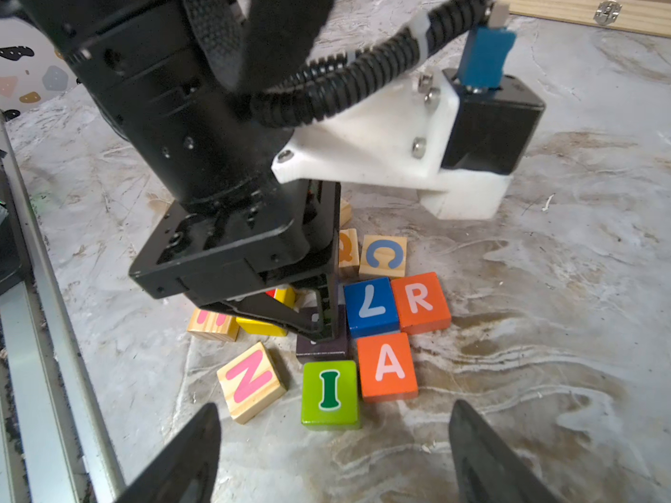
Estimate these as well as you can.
Prompt: gripper left or right of the blue block at 372,314?
Response: left

Prompt: Work out the camera-relative left/right, up/down and forward/back move that takes the blue block at 372,314 to the spot where the dark block at 312,351 is. Answer in cm.
Response: left by 3.6, down by 1.9 and back by 0.4

